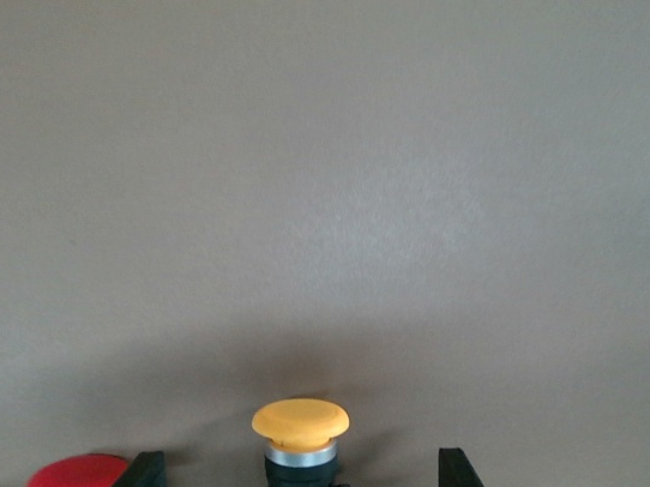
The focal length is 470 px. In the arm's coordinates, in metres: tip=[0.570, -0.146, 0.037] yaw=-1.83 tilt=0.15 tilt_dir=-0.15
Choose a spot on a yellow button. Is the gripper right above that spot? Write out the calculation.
Yellow button: at (300, 422)
Spot straight below the gripper: (306, 440)
Gap right in the image ~ -0.003 m
Gap up in the image ~ 0.006 m
Image right, in the arm's axes = (cos(yaw), sin(yaw)) = (cos(-1.83), sin(-1.83)) = (-0.256, -0.967)
Image up, in the arm's axes = (-sin(yaw), cos(yaw)) = (0.967, -0.256)
Move = gap right * image right + gap up * image up = -0.003 * (-0.256, -0.967) + 0.006 * (0.967, -0.256) = (0.007, 0.001) m
New position = tip + move = (0.570, -0.146) + (0.007, 0.001) = (0.577, -0.145) m
Distance to move = sqrt(0.007**2 + 0.001**2) = 0.007 m
Lined up (within 0.02 m)? 0.007 < 0.02, so yes
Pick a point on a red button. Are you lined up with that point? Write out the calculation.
Red button: at (72, 481)
Spot straight below the gripper: (306, 440)
Gap right in the image ~ -0.098 m
Gap up in the image ~ -0.019 m
Image right, in the arm's axes = (cos(yaw), sin(yaw)) = (cos(-1.83), sin(-1.83)) = (-0.256, -0.967)
Image up, in the arm's axes = (-sin(yaw), cos(yaw)) = (0.967, -0.256)
Move = gap right * image right + gap up * image up = -0.098 * (-0.256, -0.967) + (-0.019) * (0.967, -0.256) = (0.007, 0.100) m
New position = tip + move = (0.570, -0.146) + (0.007, 0.100) = (0.577, -0.046) m
Distance to move = sqrt(0.007**2 + 0.100**2) = 0.100 m
Lined up (within 0.02 m)? 0.100 >= 0.02, so no
